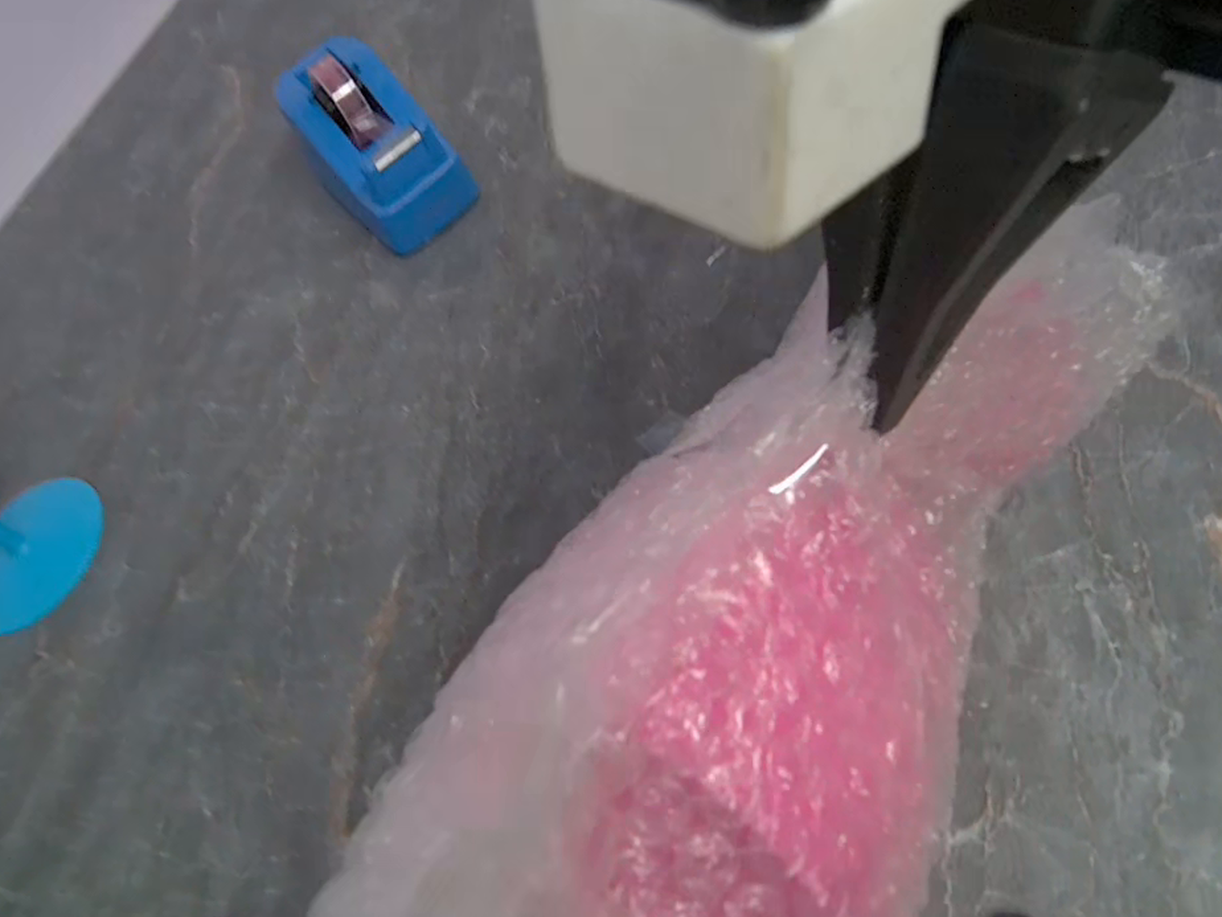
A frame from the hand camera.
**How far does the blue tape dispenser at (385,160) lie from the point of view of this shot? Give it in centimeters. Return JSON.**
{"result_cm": 41.2}

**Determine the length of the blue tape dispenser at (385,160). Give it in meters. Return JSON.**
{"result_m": 0.108}

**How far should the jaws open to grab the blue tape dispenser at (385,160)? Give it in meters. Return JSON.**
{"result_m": 0.057}

